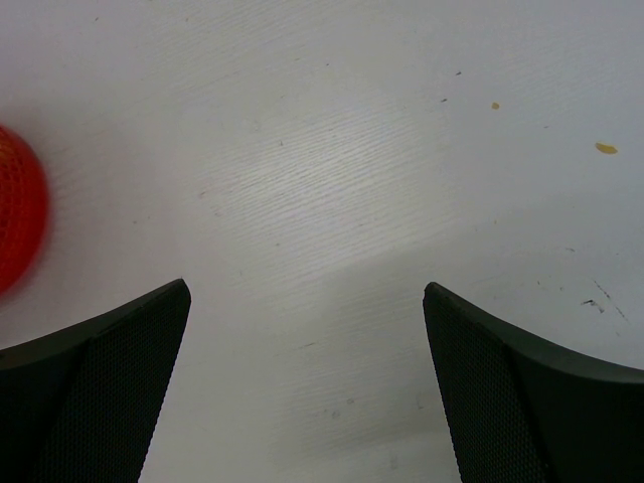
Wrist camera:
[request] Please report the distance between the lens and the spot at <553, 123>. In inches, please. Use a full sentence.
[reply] Relative to the camera, the spot at <553, 123> sits at a depth of 10.7 inches.
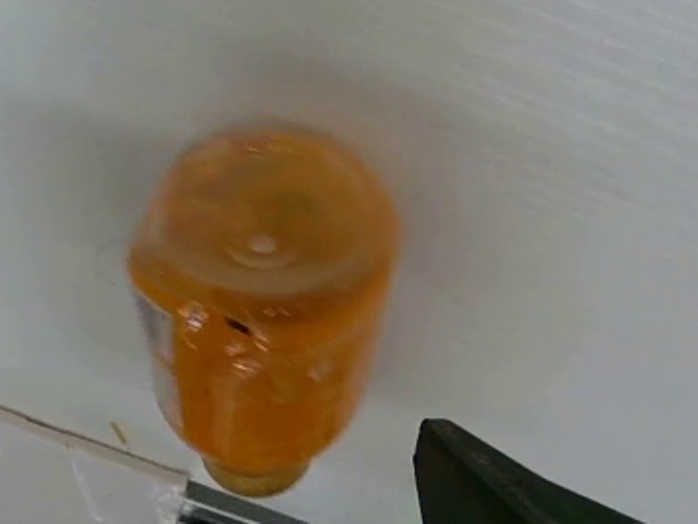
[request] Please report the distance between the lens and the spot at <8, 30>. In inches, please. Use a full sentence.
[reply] Relative to the camera, the spot at <8, 30> sits at a depth of 8.1 inches.
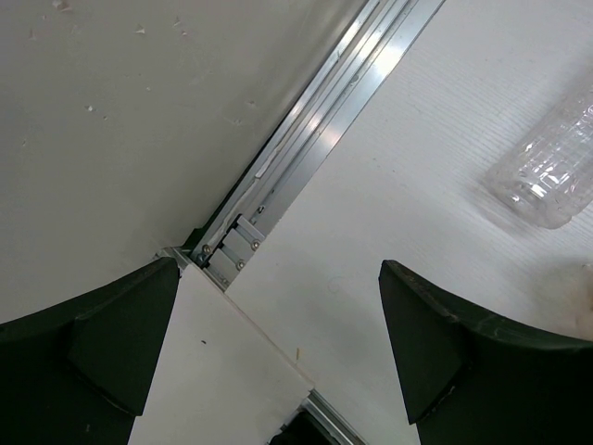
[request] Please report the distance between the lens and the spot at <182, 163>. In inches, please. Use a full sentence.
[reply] Relative to the camera, the spot at <182, 163> sits at a depth of 13.6 inches.
